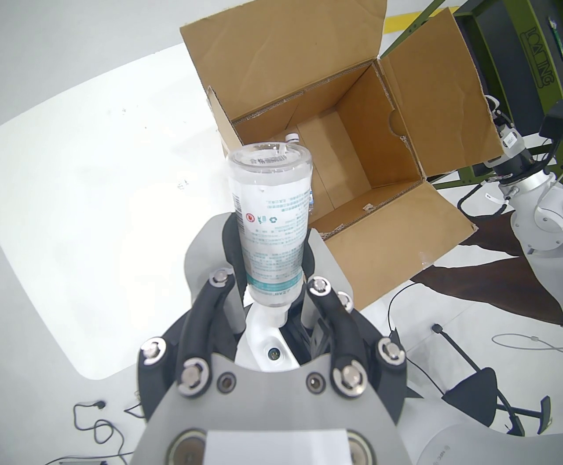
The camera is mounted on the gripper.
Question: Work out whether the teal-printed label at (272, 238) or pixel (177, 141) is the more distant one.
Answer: pixel (177, 141)

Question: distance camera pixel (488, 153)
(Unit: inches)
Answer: 11.6in

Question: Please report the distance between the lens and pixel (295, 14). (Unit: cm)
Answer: 25.2cm

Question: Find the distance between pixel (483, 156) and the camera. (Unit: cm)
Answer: 30.1cm

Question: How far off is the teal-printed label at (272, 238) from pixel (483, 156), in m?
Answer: 0.398m

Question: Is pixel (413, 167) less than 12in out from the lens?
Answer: no

